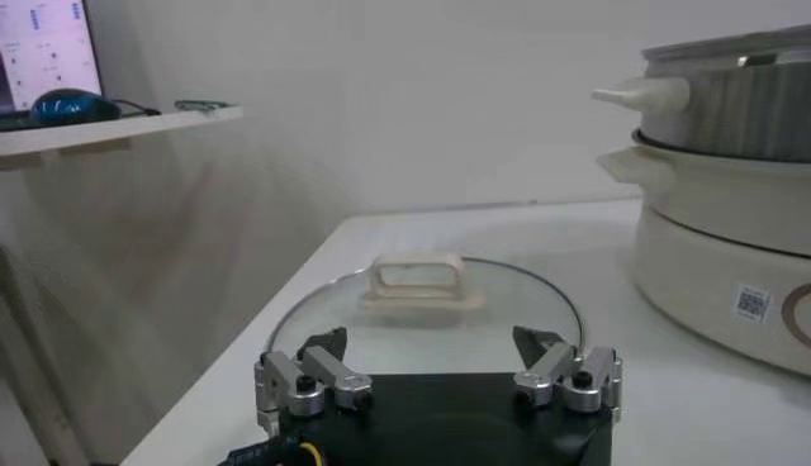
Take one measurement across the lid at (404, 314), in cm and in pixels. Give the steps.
Real size ≈ 28.7 cm
Edges: (288, 314), (577, 314)
Size in pixels = 577 − 288 = 289 px
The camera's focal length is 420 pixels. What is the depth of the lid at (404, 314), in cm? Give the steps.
Distance from the camera = focal length × real size ÷ size in pixels = 420 × 28.7 ÷ 289 = 41.7 cm
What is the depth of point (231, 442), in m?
0.284
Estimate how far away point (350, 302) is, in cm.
44.9
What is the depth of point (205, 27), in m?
0.678
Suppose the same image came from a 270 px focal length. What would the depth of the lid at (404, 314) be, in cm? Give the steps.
Distance from the camera = focal length × real size ÷ size in pixels = 270 × 28.7 ÷ 289 = 26.8 cm
